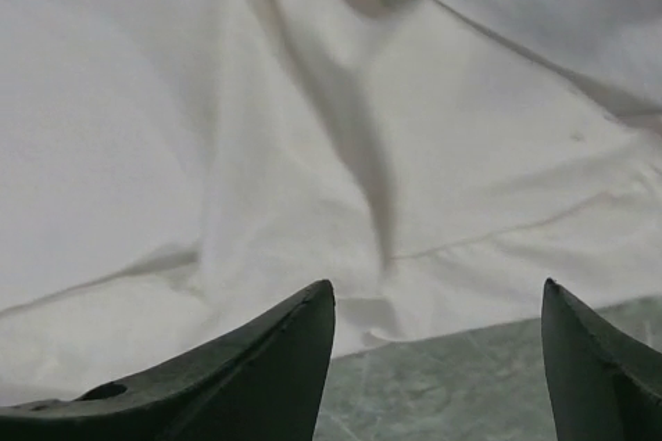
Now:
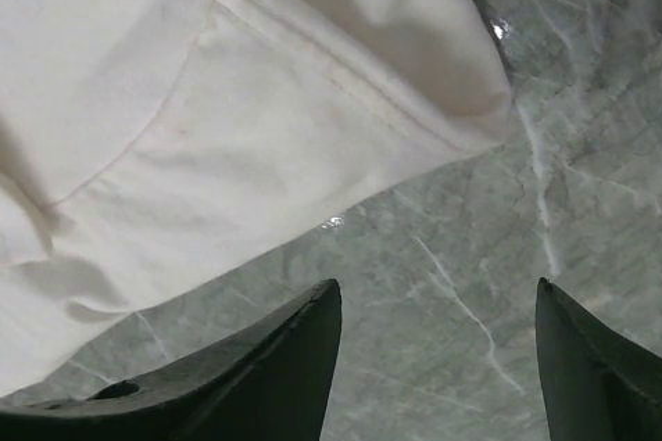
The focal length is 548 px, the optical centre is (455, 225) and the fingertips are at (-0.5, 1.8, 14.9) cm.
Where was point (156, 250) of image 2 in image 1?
[456, 304]
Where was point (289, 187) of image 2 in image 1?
[611, 286]
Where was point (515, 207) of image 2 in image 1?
out of view
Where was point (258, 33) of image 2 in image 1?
[658, 197]
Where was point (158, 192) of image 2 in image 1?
[493, 268]
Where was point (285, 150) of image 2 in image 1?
[621, 263]
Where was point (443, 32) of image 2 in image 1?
out of view
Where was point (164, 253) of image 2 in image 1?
[461, 307]
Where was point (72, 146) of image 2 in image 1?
[439, 224]
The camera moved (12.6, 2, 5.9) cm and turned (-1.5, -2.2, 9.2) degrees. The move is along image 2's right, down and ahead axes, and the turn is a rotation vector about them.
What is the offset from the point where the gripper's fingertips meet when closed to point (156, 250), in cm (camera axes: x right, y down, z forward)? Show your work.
Same point in image 1: (456, 304)
Lens distortion: small
Without the rotation = (456, 304) rotated by (1.5, 2.2, -9.2) degrees = (488, 287)
Disparity in x = 488 - 156 = 332 px
Pixels from centre = 488 - 455 = 33 px
Depth = (focal length · move right - pixels from centre · move ahead) / disparity = (548 · 12.6 - 33 · 5.9) / 332 = (6904.8 - 194.7) / 332 = 6710.1 / 332 = 20.2 cm
Right of the camera ≈ -11.2 cm
Down from the camera ≈ 0.9 cm
Offset = (right, down, depth) - fingertips = (-11.2, 0.9, 20.2) - (-0.5, 1.8, 14.9) = (-10.7, -0.9, 5.3) cm
Between the fingers? no
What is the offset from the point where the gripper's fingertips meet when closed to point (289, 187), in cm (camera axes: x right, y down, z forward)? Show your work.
Same point in image 1: (611, 286)
Lens distortion: small
Without the rotation = (611, 286) rotated by (1.5, 2.2, -9.2) degrees = (640, 245)
Disparity in x = 640 - 289 = 351 px
Pixels from centre = 640 - 455 = 185 px
Depth = (focal length · move right - pixels from centre · move ahead) / disparity = (548 · 12.6 - 185 · 5.9) / 351 = (6904.8 - 1091.5) / 351 = 5813.3 / 351 = 16.6 cm
Right of the camera = (x - centre x) · depth / focal length = (289 - 455) · 16.6 / 548 = -5.0 cm
Down from the camera = (y - centre y) · depth / focal length = (187 - 225) · 16.6 / 548 = -1.2 cm
Offset = (right, down, depth) - fingertips = (-5.0, -1.2, 16.6) - (-0.5, 1.8, 14.9) = (-4.5, -3.0, 1.7) cm
Between the fingers? no
